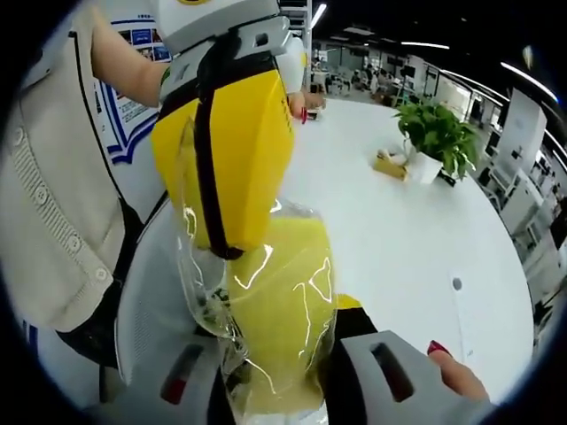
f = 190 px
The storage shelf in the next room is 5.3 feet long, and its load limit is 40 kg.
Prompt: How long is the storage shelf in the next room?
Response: The storage shelf in the next room is 5.3 feet long.

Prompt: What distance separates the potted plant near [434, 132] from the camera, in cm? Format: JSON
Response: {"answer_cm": 41.1}

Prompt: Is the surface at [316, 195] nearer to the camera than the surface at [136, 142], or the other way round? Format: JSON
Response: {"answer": "surface at [316, 195]"}

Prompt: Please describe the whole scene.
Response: A yellow item in clear plastic is held near the gripper jaws, with a yellow and black device just above it. Behind it is a white table with a leafy green plant in a white pot, and a person in light-coloured clothing is on the left. An office with a dark ceiling and long bright lights fills the background.

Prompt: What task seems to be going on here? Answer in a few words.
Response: Handling a plastic-wrapped yellow item

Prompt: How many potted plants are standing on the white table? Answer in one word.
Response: One

